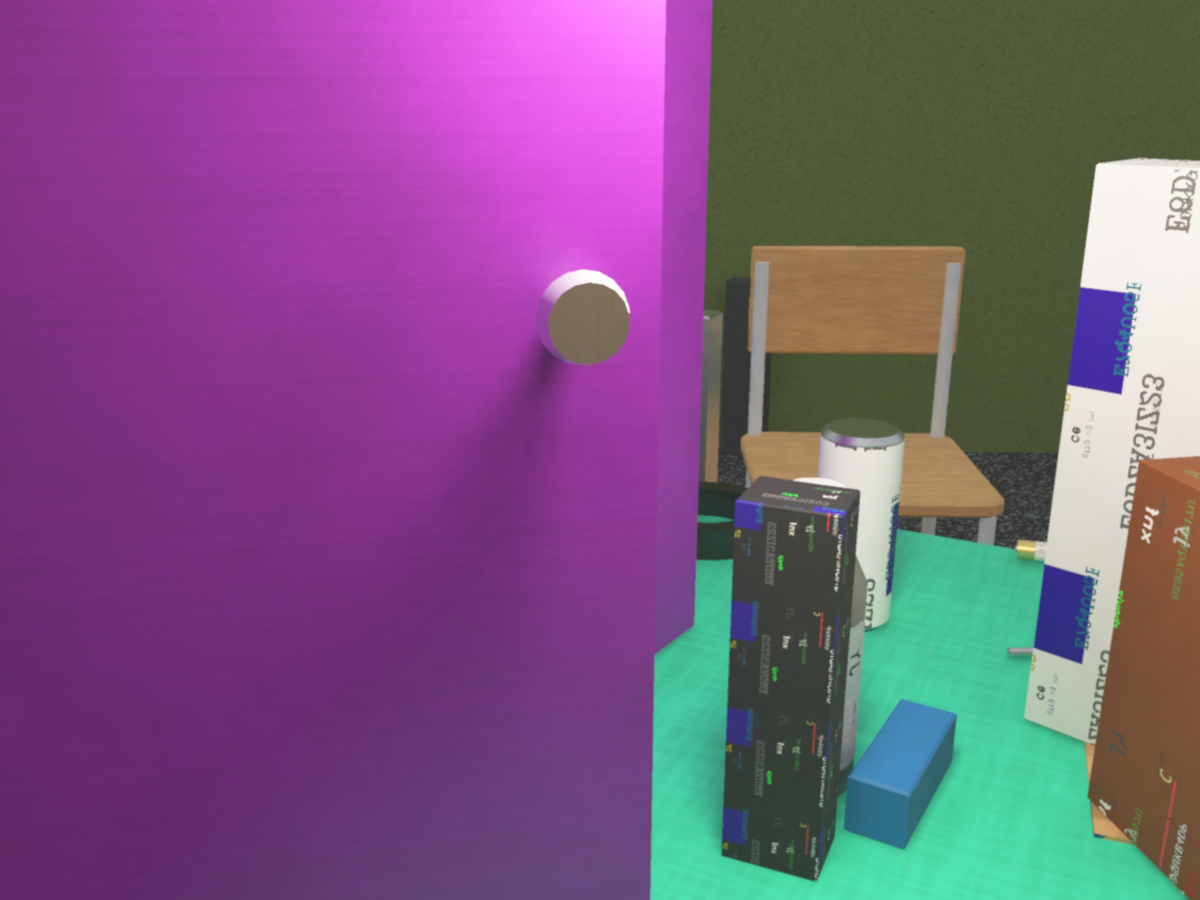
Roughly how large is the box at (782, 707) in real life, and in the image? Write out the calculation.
Real size ≈ 18.2 cm
Edges: (770, 869), (799, 481)
Apparent size = √((799 - 770)² + (869 - 481)²) = 389 px
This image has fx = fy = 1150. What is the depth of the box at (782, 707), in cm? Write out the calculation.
Depth = focal length · real size / apparent size = 1150 · 18.2 / 389 = 53.8 cm
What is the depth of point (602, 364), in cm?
36.0
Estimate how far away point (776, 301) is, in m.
2.316
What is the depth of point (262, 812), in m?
0.381
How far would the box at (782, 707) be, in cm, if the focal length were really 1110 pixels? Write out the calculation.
Depth = focal length · real size / apparent size = 1110 · 18.2 / 389 = 51.9 cm
